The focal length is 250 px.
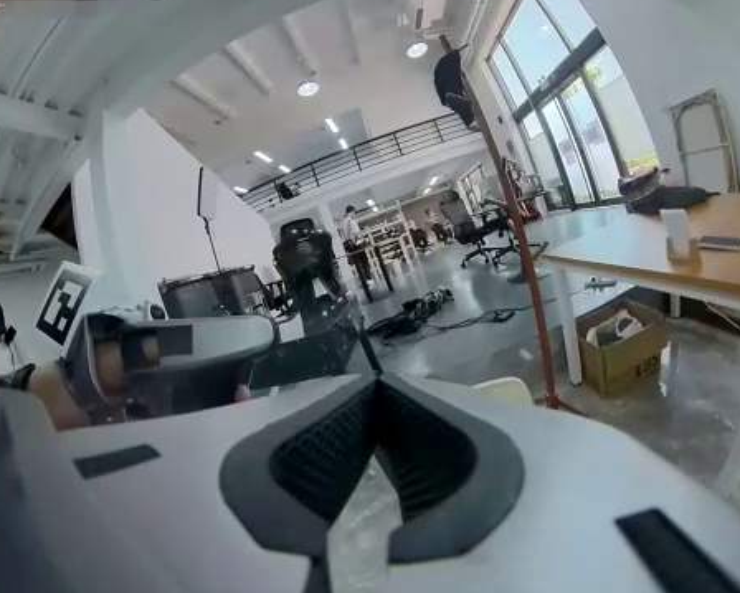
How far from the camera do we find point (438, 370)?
1.378 m

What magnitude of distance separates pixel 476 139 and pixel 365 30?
4.140 m

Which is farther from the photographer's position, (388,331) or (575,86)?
(575,86)

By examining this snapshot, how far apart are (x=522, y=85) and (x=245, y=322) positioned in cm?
665.3

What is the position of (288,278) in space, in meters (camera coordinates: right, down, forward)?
(-0.730, -0.152, 2.174)

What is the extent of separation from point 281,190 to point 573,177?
7.372m

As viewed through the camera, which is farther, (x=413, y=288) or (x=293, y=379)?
(x=413, y=288)

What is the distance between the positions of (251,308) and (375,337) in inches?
64.25

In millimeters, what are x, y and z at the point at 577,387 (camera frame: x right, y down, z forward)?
(1117, 539, 1119)

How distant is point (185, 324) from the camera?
0.139 m

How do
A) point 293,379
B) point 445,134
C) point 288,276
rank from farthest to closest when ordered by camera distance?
point 445,134 > point 288,276 > point 293,379

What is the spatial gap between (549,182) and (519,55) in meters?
2.977

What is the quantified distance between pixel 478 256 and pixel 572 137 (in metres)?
3.158

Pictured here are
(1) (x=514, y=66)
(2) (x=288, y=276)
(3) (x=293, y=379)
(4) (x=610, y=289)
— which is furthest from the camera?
(1) (x=514, y=66)

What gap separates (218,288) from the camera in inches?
92.82

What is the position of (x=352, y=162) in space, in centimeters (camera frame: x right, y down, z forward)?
(-51.7, -378.0, 643.0)

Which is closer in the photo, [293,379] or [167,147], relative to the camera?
[293,379]

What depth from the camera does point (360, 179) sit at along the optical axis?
6424 mm

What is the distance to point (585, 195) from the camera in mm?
3752

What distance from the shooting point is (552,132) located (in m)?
3.776

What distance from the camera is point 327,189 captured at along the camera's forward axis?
6.515 meters

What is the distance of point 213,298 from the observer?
7.419ft

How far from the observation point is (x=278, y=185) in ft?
21.509
